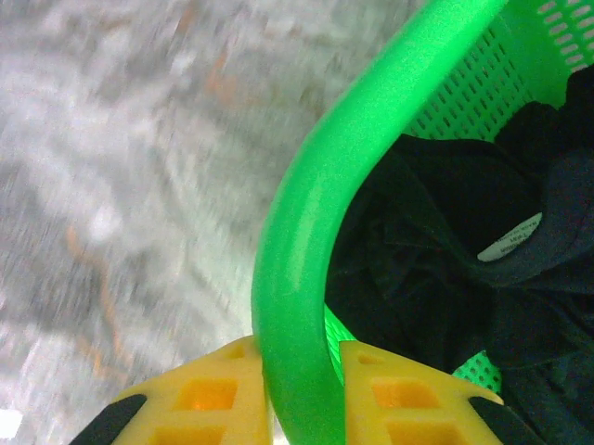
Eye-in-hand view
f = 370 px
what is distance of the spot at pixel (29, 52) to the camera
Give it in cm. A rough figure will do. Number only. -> 13
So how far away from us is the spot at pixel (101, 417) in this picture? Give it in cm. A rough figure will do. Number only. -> 6
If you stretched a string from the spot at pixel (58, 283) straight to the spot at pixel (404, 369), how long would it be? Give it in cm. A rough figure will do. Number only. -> 14
